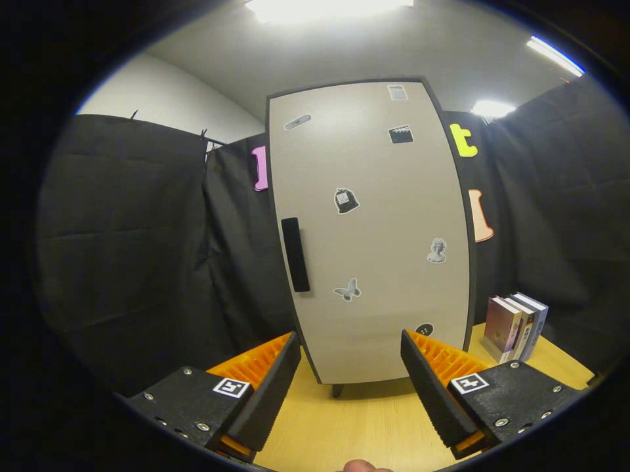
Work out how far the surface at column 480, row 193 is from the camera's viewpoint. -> about 83.2 centimeters
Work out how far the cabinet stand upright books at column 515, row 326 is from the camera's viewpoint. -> about 32.2 centimeters
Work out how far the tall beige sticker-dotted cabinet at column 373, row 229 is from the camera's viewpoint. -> about 30.4 centimeters
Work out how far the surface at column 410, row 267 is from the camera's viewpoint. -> about 29.1 centimeters
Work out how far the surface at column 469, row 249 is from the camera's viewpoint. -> about 26.1 centimeters
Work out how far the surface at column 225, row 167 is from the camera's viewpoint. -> about 108.7 centimeters
